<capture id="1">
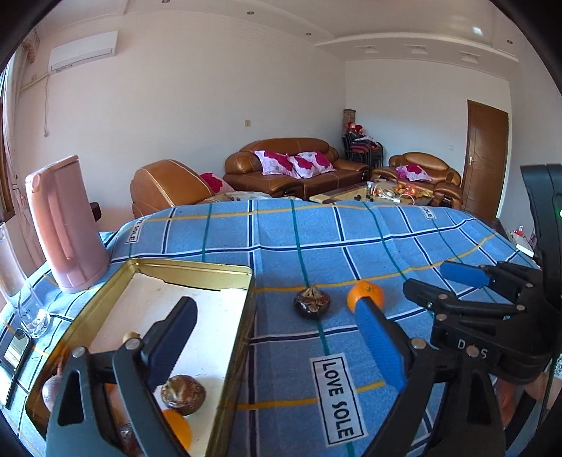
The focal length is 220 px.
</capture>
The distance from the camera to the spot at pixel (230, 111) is 2339 millimeters.
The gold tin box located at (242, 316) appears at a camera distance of 184 millimeters.
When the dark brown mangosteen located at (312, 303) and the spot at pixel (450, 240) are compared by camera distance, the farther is the spot at pixel (450, 240).
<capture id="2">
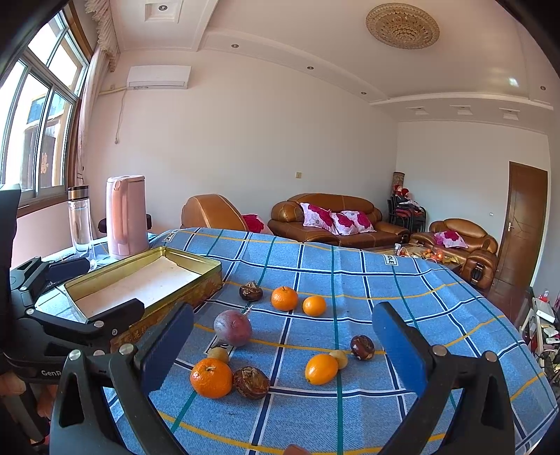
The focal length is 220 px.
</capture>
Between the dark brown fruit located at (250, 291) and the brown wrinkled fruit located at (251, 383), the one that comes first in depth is the brown wrinkled fruit.
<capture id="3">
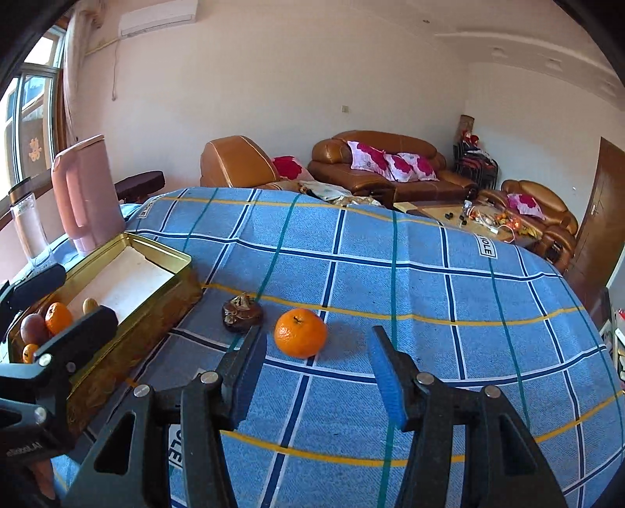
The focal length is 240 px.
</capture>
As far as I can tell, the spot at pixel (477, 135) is 2897 millimeters from the camera.
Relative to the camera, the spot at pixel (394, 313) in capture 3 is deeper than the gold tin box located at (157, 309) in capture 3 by 56 millimeters.
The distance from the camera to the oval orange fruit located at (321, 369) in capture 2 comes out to 205 millimeters.
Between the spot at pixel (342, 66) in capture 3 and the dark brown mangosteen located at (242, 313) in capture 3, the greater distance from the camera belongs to the spot at pixel (342, 66) in capture 3.
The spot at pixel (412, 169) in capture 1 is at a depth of 2669 millimeters.
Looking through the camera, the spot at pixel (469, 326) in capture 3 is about 233 millimeters away.
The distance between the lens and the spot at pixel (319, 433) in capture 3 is 152 millimeters.
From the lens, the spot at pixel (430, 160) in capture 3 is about 2739 millimeters away.
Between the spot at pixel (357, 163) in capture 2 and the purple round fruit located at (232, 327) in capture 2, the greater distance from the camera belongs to the spot at pixel (357, 163) in capture 2.
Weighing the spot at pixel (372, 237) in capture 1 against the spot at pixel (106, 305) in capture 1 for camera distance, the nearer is the spot at pixel (106, 305) in capture 1.
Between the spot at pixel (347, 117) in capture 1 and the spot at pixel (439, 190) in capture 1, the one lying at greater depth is the spot at pixel (347, 117) in capture 1.
